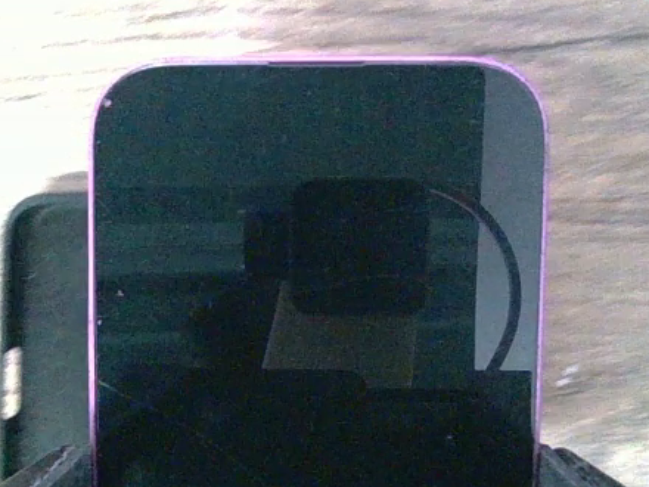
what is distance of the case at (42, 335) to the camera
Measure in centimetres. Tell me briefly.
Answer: 15.8 cm.
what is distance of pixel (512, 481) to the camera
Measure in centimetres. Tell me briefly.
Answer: 8.6 cm.
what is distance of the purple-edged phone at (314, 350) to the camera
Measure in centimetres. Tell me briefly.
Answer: 8.7 cm.
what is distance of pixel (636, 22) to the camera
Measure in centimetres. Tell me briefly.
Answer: 13.0 cm.
